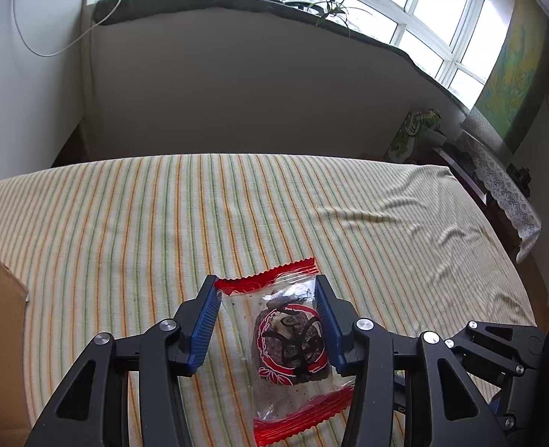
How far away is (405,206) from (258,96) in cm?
47.5

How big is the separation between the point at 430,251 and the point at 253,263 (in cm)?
19.1

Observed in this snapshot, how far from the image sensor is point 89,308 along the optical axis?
3.74 inches

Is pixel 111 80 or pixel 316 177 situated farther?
pixel 111 80

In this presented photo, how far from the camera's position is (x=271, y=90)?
1.764 feet

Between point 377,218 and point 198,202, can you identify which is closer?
point 198,202

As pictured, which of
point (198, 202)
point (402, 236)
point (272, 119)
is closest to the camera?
point (198, 202)

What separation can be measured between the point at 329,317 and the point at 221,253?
8.4 centimetres

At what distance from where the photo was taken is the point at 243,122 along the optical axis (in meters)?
0.59

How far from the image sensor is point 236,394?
0.310 feet

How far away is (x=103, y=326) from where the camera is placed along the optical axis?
0.09 meters

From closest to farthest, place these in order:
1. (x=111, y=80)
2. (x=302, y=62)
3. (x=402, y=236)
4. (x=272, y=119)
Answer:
(x=402, y=236), (x=111, y=80), (x=302, y=62), (x=272, y=119)

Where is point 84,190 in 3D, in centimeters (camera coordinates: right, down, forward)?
(-15.2, -2.6, 13.9)

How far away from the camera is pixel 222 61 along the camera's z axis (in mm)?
441

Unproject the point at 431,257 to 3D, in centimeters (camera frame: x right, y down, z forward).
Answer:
(16.5, 3.6, 20.1)

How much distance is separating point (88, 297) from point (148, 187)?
9.5cm

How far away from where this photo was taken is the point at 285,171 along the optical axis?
21.6 centimetres

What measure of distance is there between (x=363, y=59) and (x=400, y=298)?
0.66 m

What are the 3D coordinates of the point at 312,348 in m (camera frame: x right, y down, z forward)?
(0.017, 0.054, 0.089)

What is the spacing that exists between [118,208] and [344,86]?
67.1 centimetres

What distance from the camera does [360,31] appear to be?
1.489 feet

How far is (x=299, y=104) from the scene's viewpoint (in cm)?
59.5

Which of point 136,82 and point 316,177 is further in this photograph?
point 136,82
